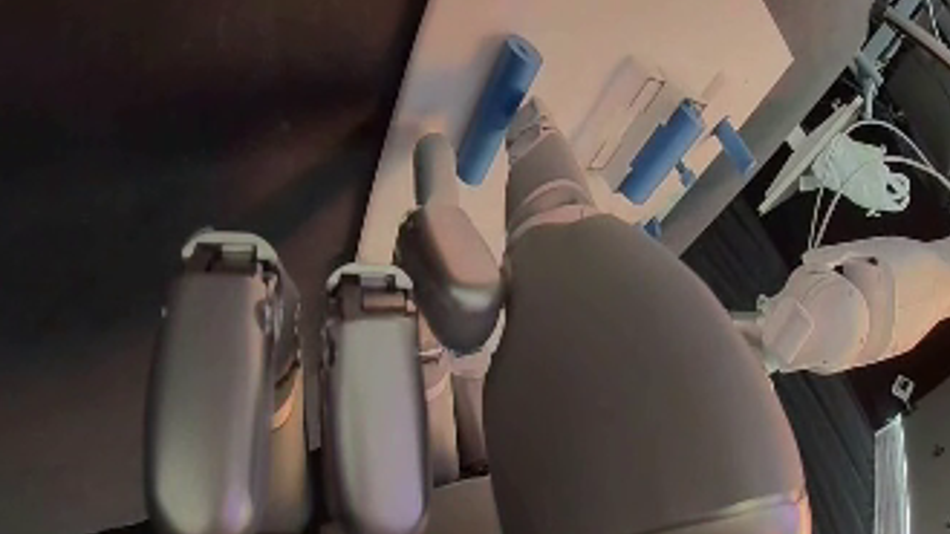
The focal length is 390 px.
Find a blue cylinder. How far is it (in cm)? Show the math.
Position in the image: (671, 139)
Edges: (627, 194), (699, 107)
Apparent size = √((699 − 627)² + (194 − 107)²) = 113 px
Actual size ≈ 5.9 cm
Depth = focal length × actual size / apparent size = 390 × 5.9 / 113 = 20.4 cm
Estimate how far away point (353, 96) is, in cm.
11.4
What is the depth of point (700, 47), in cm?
20.2
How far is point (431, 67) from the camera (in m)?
0.118
